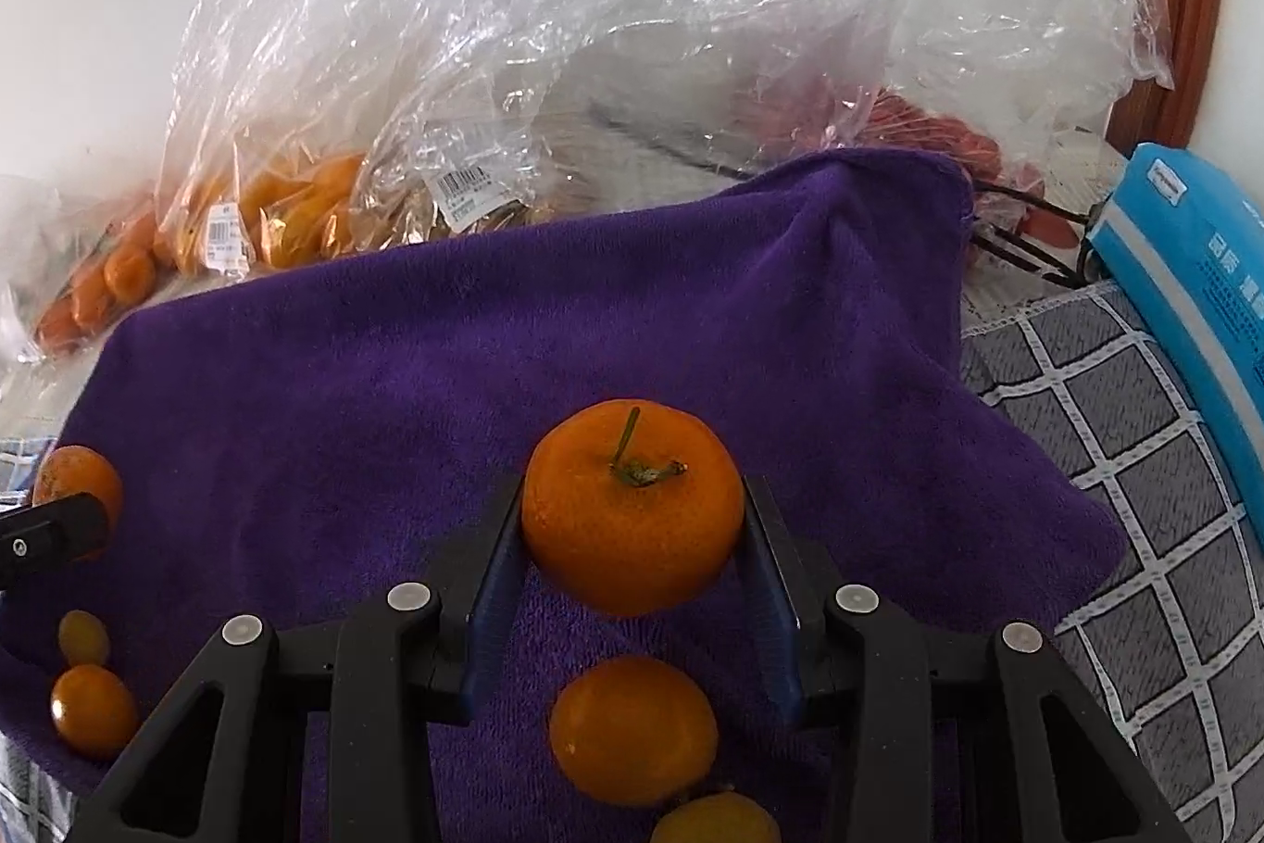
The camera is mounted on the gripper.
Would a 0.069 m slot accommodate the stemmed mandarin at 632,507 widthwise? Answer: yes
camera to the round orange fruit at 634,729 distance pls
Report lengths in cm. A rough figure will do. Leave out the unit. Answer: 9
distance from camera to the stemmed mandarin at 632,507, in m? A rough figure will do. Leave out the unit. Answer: 0.10
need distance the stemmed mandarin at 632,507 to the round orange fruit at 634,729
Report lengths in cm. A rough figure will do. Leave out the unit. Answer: 4
